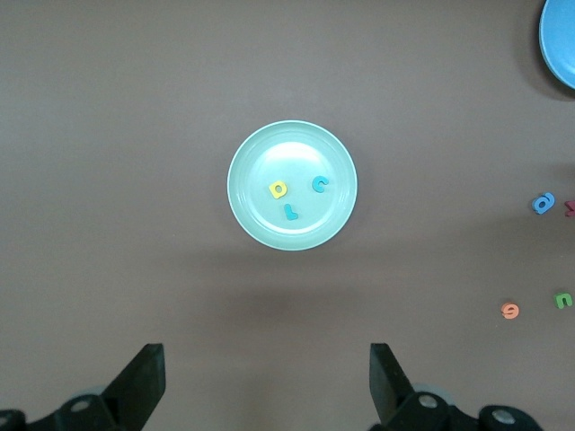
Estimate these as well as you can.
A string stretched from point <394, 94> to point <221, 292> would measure 17 in.
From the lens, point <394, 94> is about 21 in away.
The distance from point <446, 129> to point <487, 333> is 14 in.
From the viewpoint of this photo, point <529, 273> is 22 in away.
